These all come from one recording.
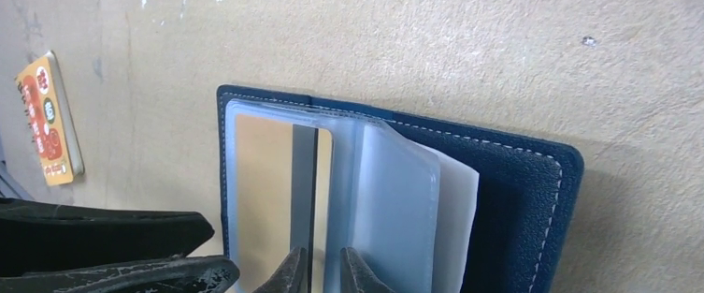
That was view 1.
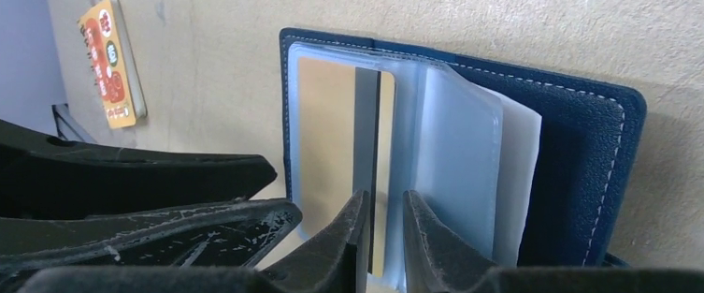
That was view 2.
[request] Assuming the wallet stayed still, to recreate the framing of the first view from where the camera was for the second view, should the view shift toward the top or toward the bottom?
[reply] Toward the top.
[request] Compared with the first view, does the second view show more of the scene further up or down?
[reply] Down.
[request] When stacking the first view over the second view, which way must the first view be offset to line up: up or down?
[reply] Up.
